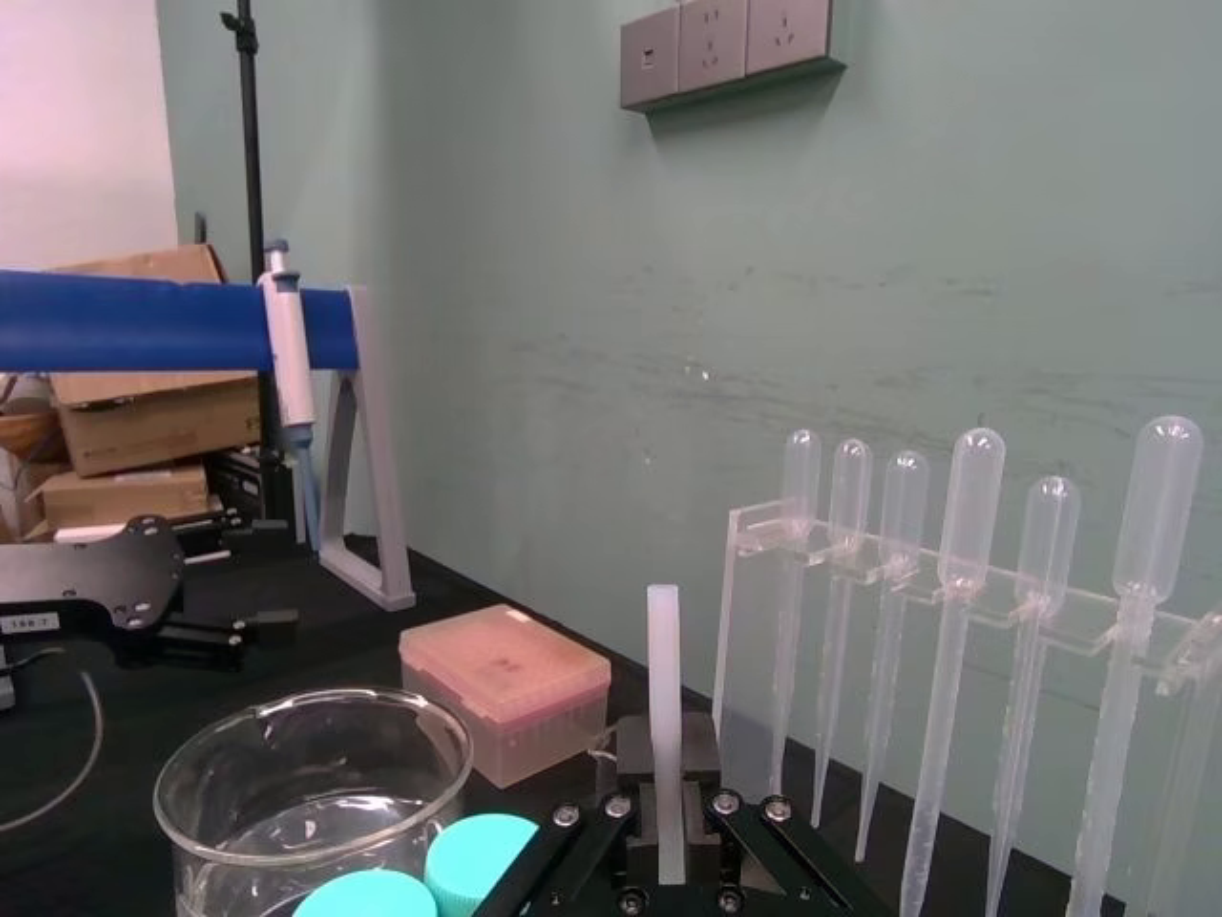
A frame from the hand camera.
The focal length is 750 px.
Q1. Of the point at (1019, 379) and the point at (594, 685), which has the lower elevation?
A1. The point at (594, 685)

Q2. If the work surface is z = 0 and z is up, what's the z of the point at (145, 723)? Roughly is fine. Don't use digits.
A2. Zero centimetres

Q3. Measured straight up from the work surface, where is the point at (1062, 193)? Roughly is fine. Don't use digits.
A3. Thirty-six centimetres

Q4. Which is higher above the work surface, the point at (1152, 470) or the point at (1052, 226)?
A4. The point at (1052, 226)

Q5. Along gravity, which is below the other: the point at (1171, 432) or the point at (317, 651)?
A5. The point at (317, 651)

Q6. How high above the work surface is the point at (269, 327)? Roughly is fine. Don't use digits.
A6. Twenty-four centimetres

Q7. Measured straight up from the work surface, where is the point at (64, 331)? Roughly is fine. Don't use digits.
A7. Twenty-three centimetres

